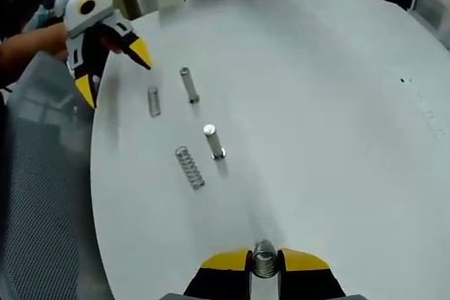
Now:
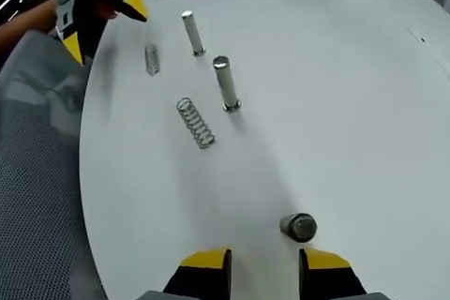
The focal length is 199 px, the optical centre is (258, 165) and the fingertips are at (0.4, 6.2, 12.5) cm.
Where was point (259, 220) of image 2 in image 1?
[237, 245]
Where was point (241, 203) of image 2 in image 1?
[223, 232]
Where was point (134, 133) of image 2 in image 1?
[139, 168]
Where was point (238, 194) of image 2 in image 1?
[221, 225]
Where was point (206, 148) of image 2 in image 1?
[197, 189]
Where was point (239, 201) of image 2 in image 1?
[222, 229]
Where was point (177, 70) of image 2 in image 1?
[175, 115]
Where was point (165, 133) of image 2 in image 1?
[165, 172]
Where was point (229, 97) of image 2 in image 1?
[216, 150]
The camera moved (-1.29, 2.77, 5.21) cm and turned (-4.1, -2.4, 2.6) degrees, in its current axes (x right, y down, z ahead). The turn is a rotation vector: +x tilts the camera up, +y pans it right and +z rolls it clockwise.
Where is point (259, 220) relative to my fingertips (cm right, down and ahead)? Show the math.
Same point in image 1: (237, 245)
Lens distortion: too large to triangulate
Depth by eye ≈ 14.6 cm
Right of the camera ≈ 0.1 cm
Down from the camera ≈ 4.2 cm
Offset = (right, down, depth) − fingertips = (0.1, 4.2, 14.6) − (0.4, 6.2, 12.5) = (-0.3, -2.0, 2.1) cm
Between the fingers? no
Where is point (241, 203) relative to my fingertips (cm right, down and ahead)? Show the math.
Same point in image 1: (223, 232)
Lens distortion: too large to triangulate
Depth by eye ≈ 15.0 cm
Right of the camera = (x − centre x) × depth ÷ focal length = (241 − 258) × 15.0 ÷ 199 = -1.3 cm
Down from the camera = (y − centre y) × depth ÷ focal length = (203 − 165) × 15.0 ÷ 199 = 2.9 cm
Offset = (right, down, depth) − fingertips = (-1.3, 2.9, 15.0) − (0.4, 6.2, 12.5) = (-1.7, -3.3, 2.5) cm
Between the fingers? no
